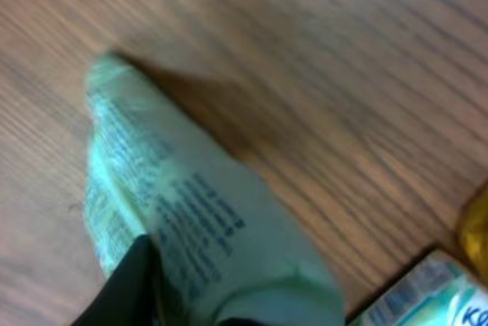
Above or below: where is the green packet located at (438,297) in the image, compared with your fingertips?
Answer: below
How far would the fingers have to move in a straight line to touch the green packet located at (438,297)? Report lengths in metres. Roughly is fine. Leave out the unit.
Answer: 0.12
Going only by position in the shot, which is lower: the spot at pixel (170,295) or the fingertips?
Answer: the spot at pixel (170,295)
